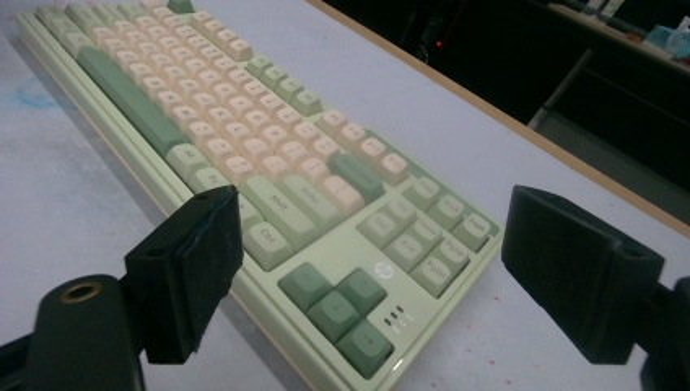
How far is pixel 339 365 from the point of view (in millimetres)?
144

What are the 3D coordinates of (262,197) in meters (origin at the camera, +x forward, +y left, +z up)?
(0.188, 0.043, -0.001)

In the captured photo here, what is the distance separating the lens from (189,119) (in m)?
0.218

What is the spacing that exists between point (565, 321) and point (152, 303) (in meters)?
0.085

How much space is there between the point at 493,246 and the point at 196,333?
0.191 metres

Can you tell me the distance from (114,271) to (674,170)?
5.803ft

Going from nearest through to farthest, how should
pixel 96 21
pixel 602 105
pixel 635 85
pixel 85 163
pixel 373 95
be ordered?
pixel 85 163
pixel 96 21
pixel 373 95
pixel 635 85
pixel 602 105

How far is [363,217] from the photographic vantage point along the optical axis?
206 millimetres

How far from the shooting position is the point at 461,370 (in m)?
0.184

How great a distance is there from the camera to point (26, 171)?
19.2 cm

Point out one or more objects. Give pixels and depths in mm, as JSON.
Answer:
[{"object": "keyboard", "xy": [244, 147], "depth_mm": 215}]

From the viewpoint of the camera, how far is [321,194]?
203 millimetres

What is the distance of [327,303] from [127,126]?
161 millimetres

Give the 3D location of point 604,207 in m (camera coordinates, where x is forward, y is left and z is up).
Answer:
(0.358, -0.265, -0.013)

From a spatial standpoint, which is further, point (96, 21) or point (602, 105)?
point (602, 105)

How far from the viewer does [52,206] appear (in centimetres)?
18.2

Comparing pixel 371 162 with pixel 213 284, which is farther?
pixel 371 162

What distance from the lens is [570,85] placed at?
55.87 inches
